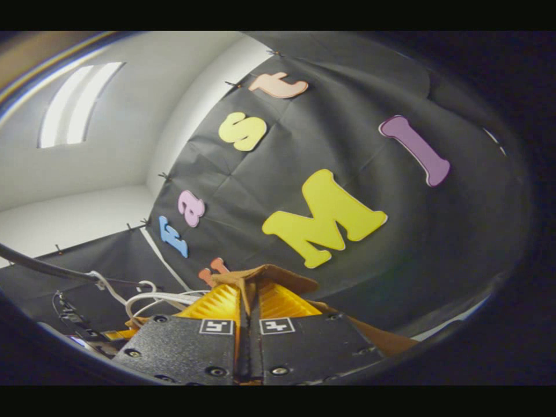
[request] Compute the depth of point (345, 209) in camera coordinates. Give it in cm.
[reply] Looks like 49 cm.
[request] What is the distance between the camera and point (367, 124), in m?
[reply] It's roughly 0.38 m from the lens.
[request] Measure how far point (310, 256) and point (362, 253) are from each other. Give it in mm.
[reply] The distance is about 192 mm.
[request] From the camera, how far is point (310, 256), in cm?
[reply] 60 cm, roughly.
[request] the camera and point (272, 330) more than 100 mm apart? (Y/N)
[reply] N
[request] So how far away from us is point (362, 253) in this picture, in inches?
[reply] About 20 in from the camera.
